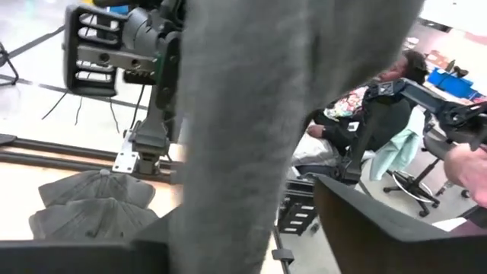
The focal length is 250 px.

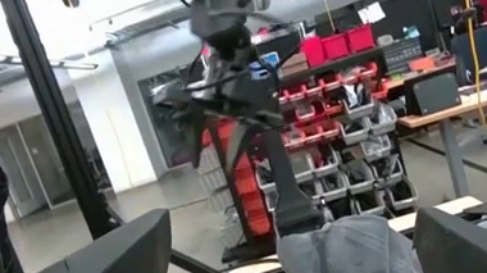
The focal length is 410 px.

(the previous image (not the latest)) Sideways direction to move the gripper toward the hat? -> Left
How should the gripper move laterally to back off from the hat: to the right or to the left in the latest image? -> Left
